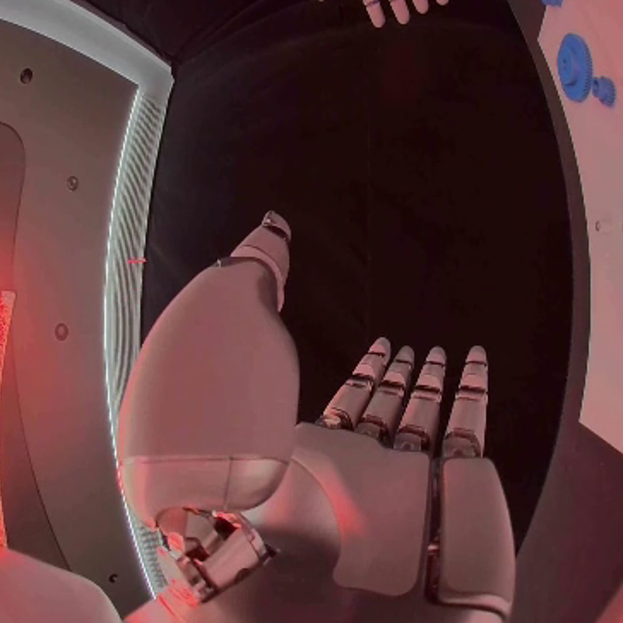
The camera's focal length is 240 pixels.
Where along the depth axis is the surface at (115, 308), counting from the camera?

I'd say 951 mm.

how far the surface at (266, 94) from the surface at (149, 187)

The distance is about 881 mm.

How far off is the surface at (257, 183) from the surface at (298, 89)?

Around 269 mm.

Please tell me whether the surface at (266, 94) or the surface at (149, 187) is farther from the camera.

Farther: the surface at (149, 187)

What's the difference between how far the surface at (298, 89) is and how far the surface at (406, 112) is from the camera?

The surface at (298, 89) is 141 mm farther back.

